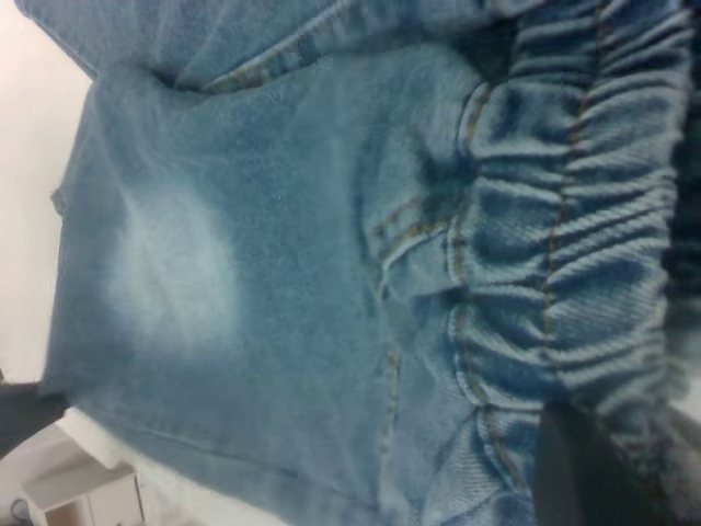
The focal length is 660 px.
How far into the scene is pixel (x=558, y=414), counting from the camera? around 117 mm
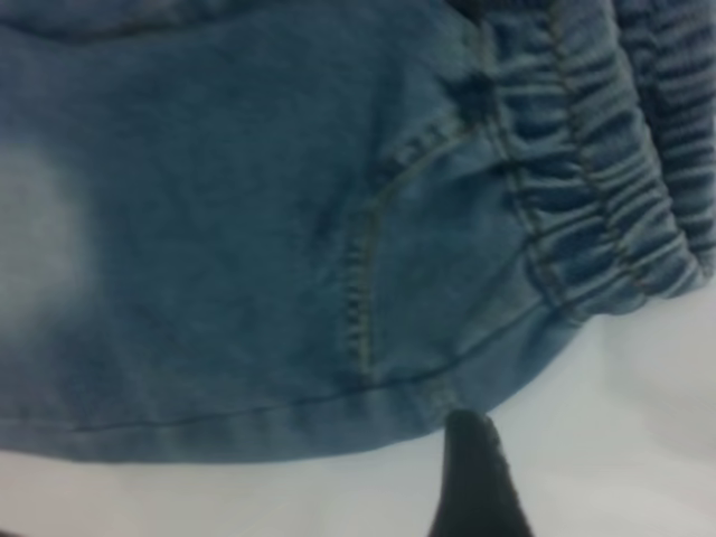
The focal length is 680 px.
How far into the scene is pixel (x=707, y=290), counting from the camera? around 235 mm
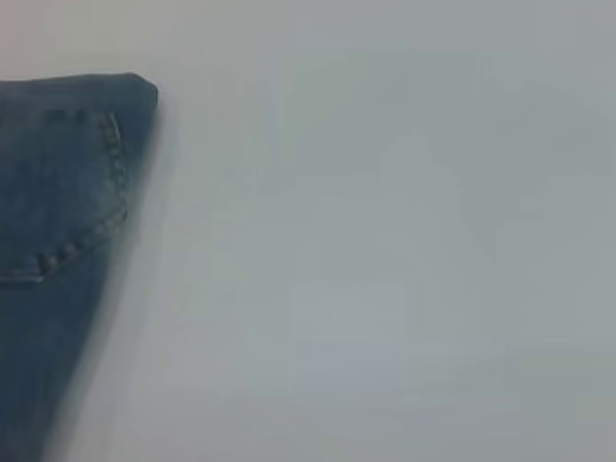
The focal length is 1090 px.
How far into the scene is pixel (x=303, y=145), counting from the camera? around 562 mm
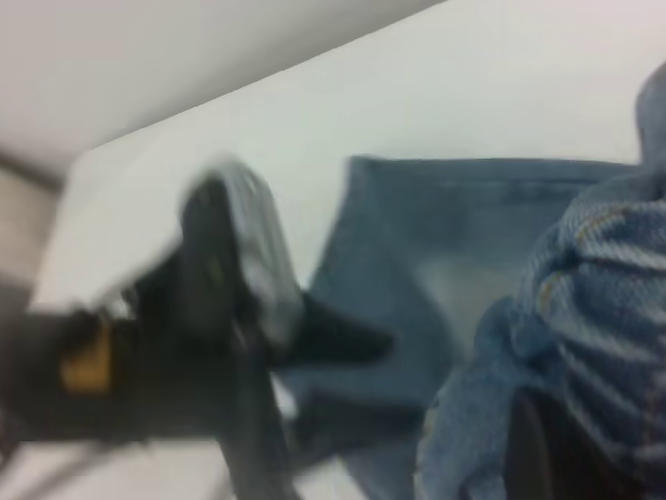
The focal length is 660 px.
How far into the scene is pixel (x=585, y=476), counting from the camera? around 93 mm
